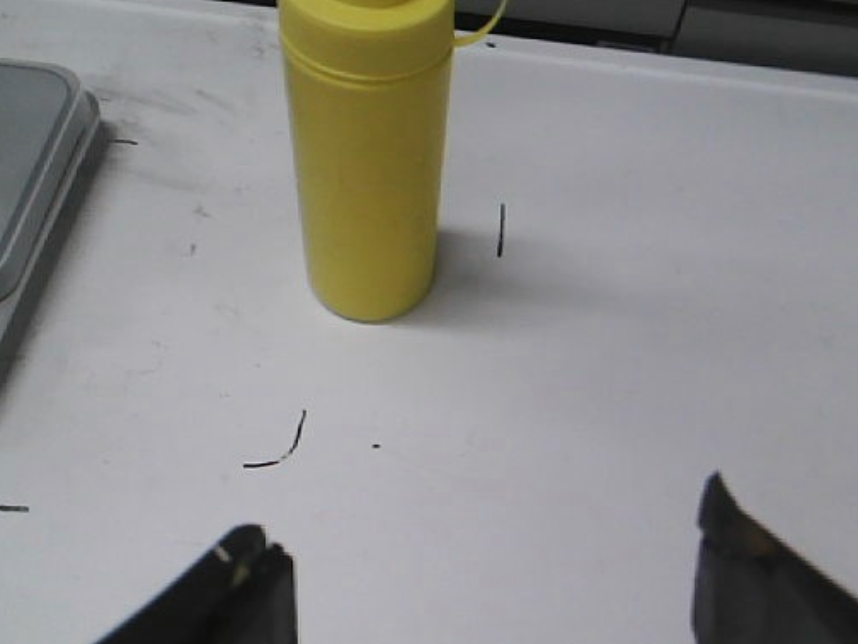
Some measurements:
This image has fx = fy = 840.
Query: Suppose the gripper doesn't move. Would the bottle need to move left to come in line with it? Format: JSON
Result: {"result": false}
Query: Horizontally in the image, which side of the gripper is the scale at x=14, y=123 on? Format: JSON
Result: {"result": "left"}
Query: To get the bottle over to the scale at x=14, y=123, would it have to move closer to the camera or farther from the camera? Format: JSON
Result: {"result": "farther"}
